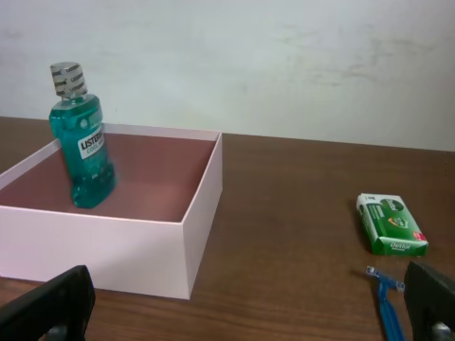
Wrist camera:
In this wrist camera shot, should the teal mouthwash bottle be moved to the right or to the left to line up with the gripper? Right.
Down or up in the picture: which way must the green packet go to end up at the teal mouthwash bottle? Up.
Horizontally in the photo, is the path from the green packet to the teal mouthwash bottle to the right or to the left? Left.
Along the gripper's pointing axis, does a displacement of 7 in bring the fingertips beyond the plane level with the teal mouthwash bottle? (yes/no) No.
